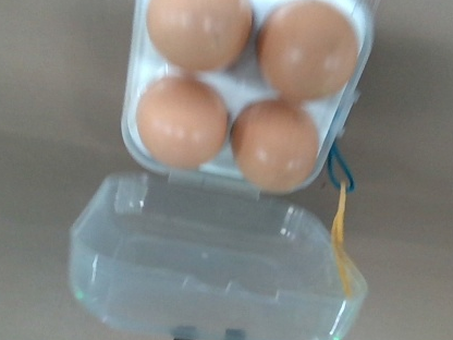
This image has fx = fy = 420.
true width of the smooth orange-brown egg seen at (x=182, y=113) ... 4cm.
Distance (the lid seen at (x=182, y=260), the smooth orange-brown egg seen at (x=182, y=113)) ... 7cm.
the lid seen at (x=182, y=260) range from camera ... 19cm.
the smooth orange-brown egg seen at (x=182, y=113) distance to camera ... 18cm.
